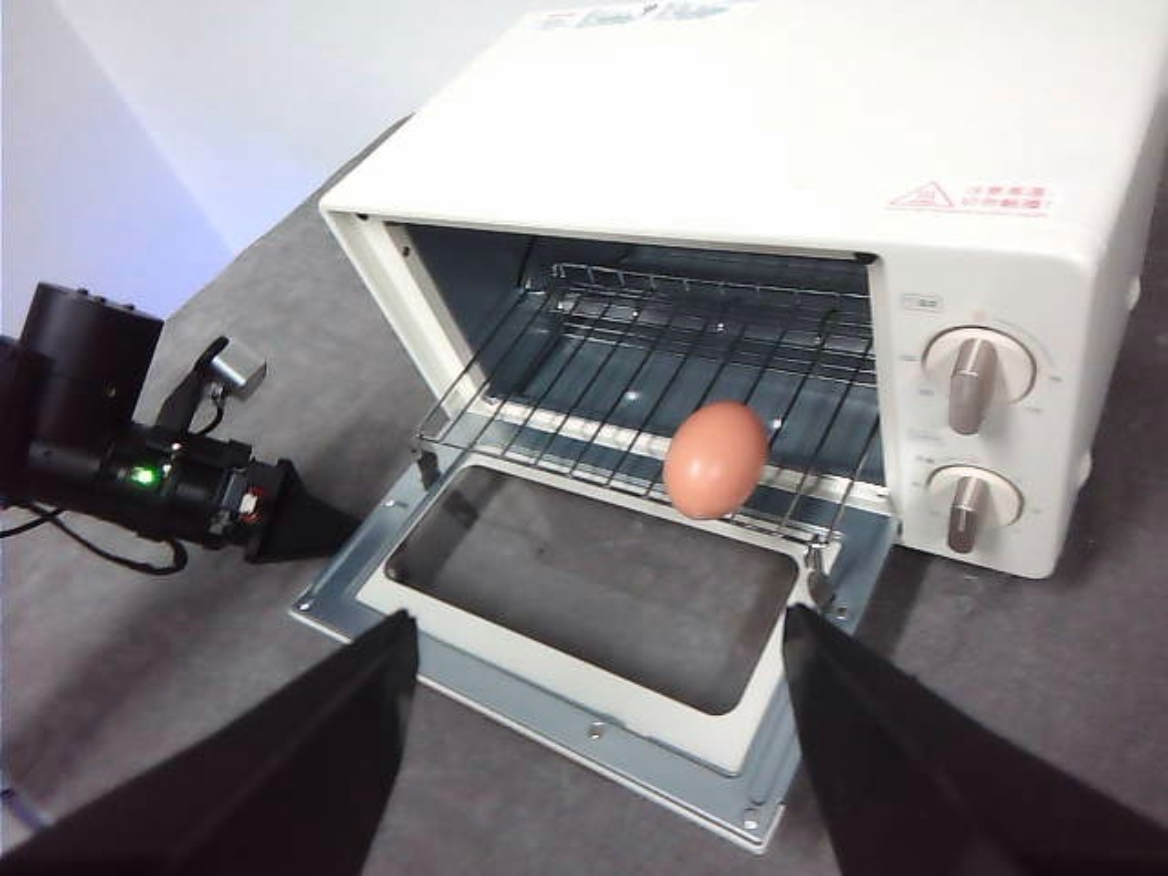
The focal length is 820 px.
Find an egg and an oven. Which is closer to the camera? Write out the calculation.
Egg: pixel (716, 457), depth ~ 36.5 cm
Oven: pixel (646, 218), depth ~ 32.3 cm
Compare the depths: 32.3 < 36.5
Closer to the camera: oven
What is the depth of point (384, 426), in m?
0.618
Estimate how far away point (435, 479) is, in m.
0.536
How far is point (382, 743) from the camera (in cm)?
10.5
